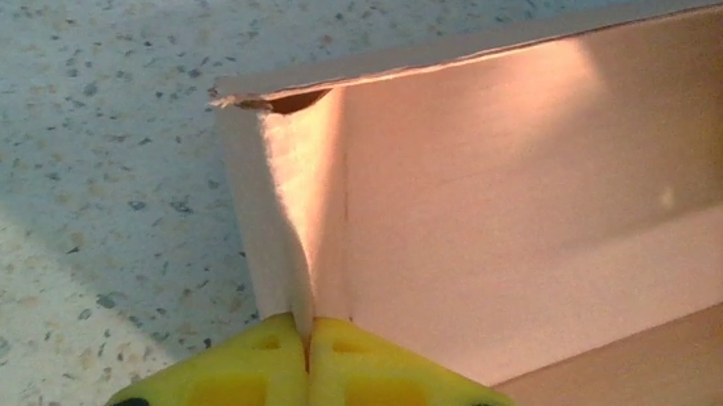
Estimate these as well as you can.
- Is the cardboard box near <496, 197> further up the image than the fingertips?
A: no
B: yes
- B
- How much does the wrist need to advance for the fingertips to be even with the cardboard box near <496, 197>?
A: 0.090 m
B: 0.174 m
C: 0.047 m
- C
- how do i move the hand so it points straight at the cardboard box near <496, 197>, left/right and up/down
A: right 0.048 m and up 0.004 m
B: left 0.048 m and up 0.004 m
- A
